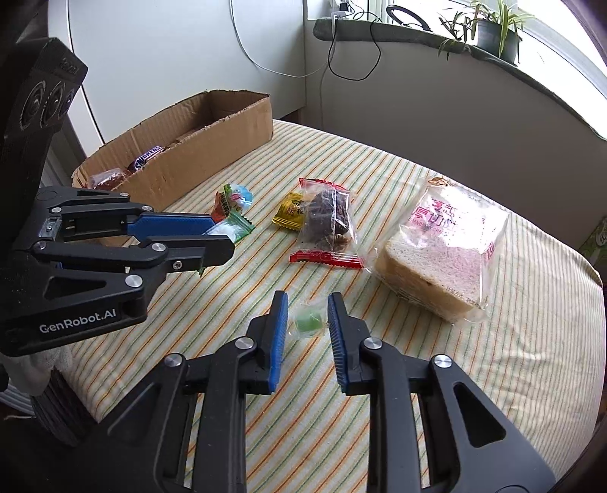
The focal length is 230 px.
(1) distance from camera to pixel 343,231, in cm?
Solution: around 17.5 centimeters
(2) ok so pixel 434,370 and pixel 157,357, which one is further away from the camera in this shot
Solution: pixel 157,357
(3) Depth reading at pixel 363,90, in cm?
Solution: around 55.4 centimeters
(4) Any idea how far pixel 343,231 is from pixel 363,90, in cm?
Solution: around 58.2 centimeters
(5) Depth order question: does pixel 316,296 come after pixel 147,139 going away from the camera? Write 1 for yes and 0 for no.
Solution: 0
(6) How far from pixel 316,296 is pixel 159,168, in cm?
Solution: around 18.0 centimeters
